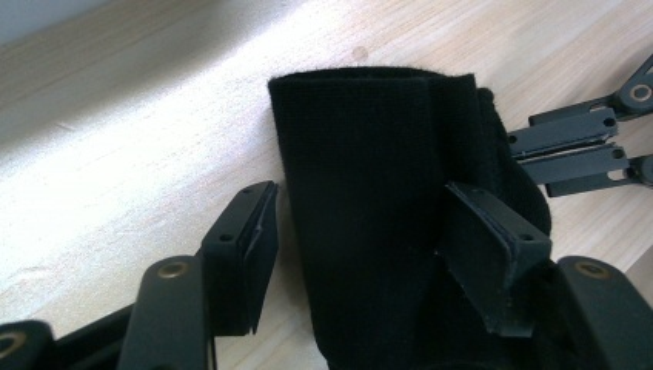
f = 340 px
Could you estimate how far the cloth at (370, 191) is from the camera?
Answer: About 8.6 cm.
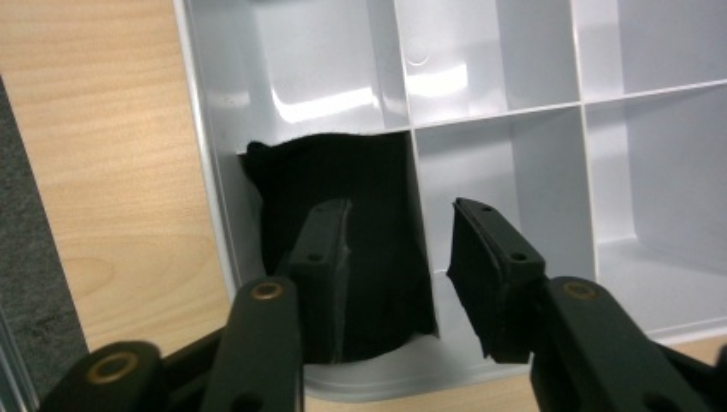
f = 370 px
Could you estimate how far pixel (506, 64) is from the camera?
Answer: About 17.7 cm.
